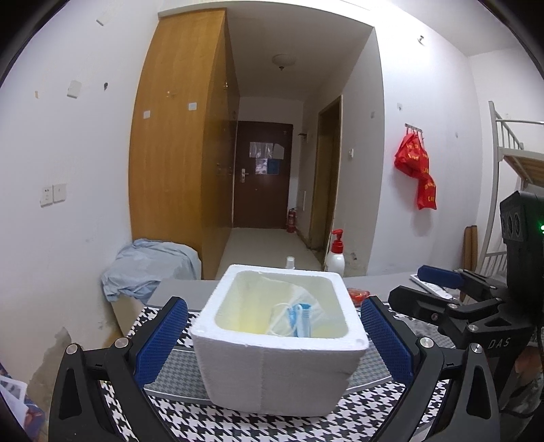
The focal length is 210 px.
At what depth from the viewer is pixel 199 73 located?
107.9cm

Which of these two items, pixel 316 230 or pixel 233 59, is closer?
pixel 233 59

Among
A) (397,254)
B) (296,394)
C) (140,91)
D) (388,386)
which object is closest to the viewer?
(296,394)

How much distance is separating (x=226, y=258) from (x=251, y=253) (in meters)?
0.377

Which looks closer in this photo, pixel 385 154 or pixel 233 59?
pixel 385 154

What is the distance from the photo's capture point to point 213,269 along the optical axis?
2001mm

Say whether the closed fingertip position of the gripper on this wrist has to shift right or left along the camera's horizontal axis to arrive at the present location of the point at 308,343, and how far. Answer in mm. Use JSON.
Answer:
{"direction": "right", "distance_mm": 33}

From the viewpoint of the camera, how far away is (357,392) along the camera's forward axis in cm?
25.1

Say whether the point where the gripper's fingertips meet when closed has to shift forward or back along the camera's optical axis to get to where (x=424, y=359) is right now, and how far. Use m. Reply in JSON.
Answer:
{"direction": "back", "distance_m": 0.076}

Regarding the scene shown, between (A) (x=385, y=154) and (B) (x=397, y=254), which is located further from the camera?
(B) (x=397, y=254)

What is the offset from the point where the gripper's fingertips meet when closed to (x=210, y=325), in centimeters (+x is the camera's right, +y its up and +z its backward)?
(-6.4, -5.6, -6.3)

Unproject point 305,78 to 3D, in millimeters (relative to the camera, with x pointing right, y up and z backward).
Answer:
(465, 2321, -2403)

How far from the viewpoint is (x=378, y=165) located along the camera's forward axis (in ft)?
4.489

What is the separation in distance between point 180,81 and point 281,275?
61.01 inches

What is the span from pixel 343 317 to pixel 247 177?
12.514 feet

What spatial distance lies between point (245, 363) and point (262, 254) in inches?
105.16

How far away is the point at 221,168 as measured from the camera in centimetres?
219.0

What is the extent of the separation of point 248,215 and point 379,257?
2.872m

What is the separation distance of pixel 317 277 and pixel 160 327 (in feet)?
0.883

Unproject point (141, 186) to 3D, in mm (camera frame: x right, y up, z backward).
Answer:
(-958, 363, -1275)

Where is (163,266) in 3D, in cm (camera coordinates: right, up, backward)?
(-66.1, -17.9, -112.1)

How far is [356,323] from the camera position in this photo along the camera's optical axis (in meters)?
0.207

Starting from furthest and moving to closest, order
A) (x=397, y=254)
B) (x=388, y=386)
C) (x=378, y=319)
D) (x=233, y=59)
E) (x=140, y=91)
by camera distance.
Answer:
1. (x=233, y=59)
2. (x=397, y=254)
3. (x=140, y=91)
4. (x=388, y=386)
5. (x=378, y=319)

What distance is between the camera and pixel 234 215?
3965mm

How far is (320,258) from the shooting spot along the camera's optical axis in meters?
2.738

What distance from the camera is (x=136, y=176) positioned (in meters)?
1.247

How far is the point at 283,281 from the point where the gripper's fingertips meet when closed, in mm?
200
